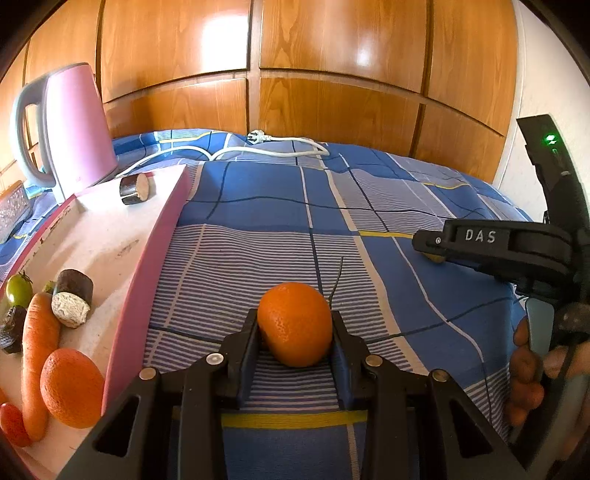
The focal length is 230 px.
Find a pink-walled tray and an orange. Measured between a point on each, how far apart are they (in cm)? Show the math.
Pink-walled tray: pixel (148, 259), depth ~ 11.5 cm
Orange: pixel (295, 329), depth ~ 9.2 cm
Gap across the image ~ 9.2 cm
Depth gap = 11.5 - 9.2 = 2.3 cm
Distance = sqrt(gap across the image**2 + depth gap**2) = sqrt(9.2**2 + 2.3**2) = 9.5 cm
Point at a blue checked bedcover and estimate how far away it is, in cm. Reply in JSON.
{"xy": [369, 192], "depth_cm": 26.6}
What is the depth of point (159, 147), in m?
0.376
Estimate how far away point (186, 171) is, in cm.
21.7
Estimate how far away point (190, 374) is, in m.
0.065
